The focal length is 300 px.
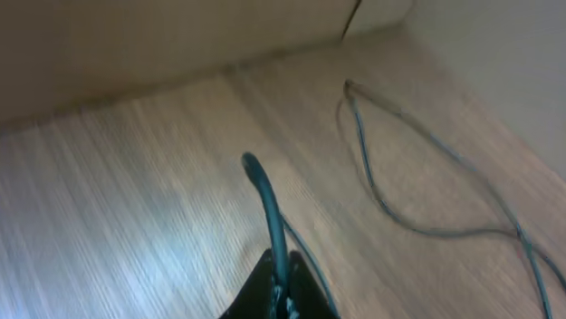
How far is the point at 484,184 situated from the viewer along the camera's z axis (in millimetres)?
298

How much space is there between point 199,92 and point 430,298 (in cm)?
26.1

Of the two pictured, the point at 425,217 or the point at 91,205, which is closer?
the point at 91,205

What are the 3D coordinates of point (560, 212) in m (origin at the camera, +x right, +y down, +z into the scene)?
(0.292, 0.056, 0.303)

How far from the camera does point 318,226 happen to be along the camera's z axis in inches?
9.19

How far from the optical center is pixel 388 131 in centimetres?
30.3

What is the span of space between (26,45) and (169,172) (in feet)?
0.38

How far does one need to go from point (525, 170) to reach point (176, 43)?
0.38m

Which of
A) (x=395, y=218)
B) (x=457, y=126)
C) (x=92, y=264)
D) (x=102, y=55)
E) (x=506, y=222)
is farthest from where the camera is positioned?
(x=457, y=126)

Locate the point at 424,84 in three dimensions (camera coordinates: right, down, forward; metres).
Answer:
(0.175, -0.092, 0.360)

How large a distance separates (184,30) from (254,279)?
0.22 metres

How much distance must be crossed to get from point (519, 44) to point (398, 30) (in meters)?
0.14

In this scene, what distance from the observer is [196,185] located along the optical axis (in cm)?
22.7

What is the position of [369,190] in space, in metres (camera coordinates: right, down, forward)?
(0.078, 0.028, 0.261)

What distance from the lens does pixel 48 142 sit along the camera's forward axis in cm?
21.8

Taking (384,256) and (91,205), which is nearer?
(91,205)

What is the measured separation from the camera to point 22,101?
208mm

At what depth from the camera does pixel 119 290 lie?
0.18m

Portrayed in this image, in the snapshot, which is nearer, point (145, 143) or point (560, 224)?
point (145, 143)

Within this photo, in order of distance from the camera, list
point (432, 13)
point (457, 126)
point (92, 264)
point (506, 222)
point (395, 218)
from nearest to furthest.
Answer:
point (92, 264), point (395, 218), point (506, 222), point (457, 126), point (432, 13)

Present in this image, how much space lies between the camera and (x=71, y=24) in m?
0.18

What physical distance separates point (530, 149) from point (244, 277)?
363mm

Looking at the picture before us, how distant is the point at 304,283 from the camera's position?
6.9cm
